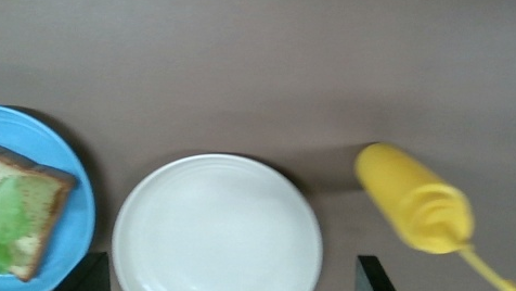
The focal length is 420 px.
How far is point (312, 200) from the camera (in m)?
0.42
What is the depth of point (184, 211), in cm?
41.4
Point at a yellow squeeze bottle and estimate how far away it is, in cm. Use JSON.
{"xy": [416, 203], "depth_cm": 28.3}
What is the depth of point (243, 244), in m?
0.42
